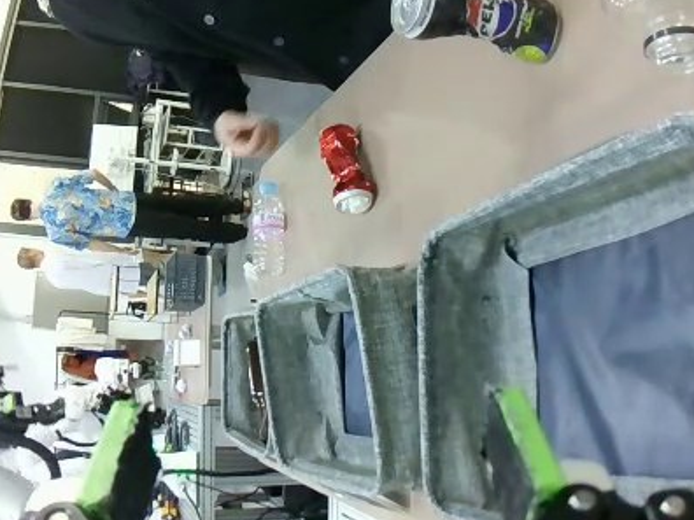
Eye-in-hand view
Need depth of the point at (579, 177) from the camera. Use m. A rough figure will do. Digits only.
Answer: 0.35
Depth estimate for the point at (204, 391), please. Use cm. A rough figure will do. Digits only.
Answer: 233
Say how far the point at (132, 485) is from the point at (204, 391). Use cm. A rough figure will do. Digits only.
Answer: 231
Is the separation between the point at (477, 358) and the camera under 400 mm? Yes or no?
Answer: No.
